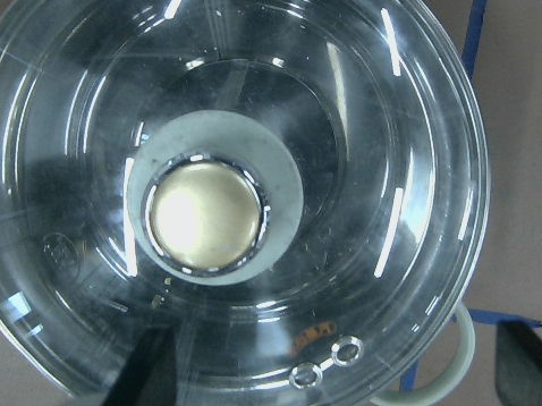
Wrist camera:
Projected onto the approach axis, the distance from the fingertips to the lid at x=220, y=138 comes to 40 millimetres.
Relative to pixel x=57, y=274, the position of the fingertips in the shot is lower.
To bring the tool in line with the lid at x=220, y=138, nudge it left.
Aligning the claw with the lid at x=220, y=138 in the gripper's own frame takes 39 millimetres to the left and 56 millimetres up.
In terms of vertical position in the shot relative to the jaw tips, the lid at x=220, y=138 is further up.
